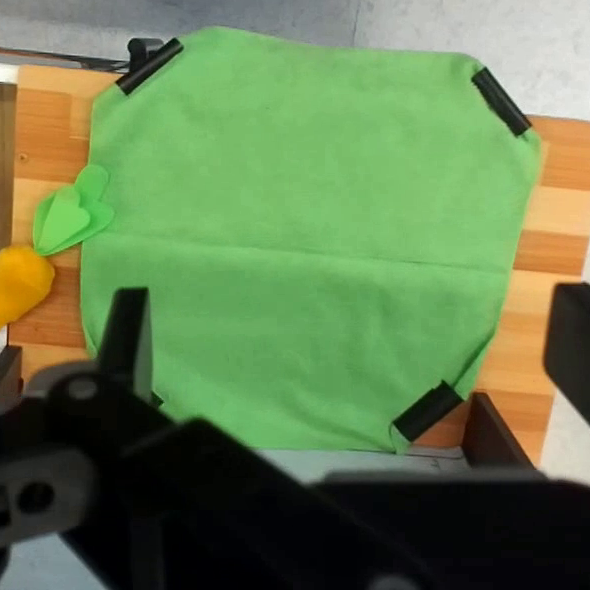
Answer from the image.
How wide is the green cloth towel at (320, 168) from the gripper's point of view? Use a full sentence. The real width of the green cloth towel at (320, 168) is roughly 27.7 centimetres.
